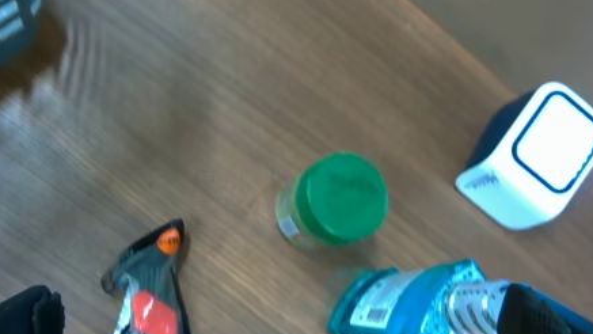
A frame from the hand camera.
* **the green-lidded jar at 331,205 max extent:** 4 in
